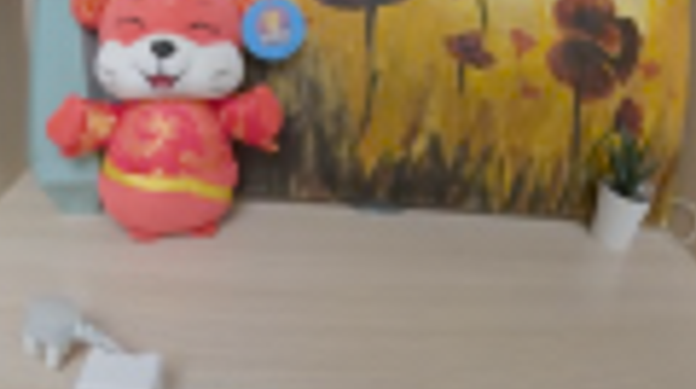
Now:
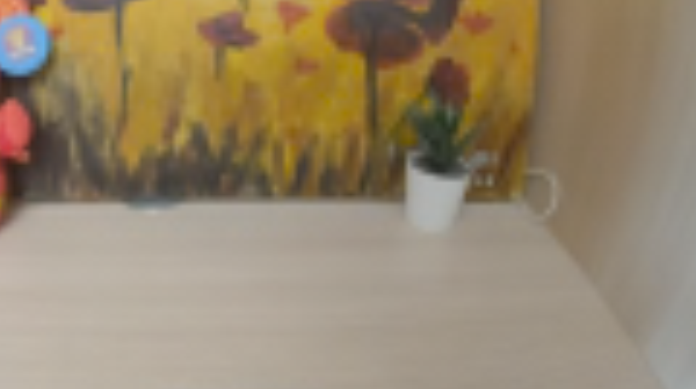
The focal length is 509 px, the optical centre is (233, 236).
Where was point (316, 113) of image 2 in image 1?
[533, 135]
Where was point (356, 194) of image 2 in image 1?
[554, 213]
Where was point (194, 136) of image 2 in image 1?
[431, 146]
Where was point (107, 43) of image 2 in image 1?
[356, 43]
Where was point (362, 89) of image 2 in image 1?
[569, 118]
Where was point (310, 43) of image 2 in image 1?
[534, 71]
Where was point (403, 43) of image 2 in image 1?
[600, 80]
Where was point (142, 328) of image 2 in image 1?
[433, 328]
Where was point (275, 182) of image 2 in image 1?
[495, 197]
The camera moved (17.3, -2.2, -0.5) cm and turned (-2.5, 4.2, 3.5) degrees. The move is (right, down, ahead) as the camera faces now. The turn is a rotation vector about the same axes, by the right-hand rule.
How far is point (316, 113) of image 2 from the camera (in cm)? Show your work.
In image 1: (533, 135)
Lens distortion: too large to triangulate
Depth ≈ 43.2 cm
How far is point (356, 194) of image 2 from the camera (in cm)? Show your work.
In image 1: (554, 213)
Lens distortion: too large to triangulate
Depth ≈ 46.4 cm
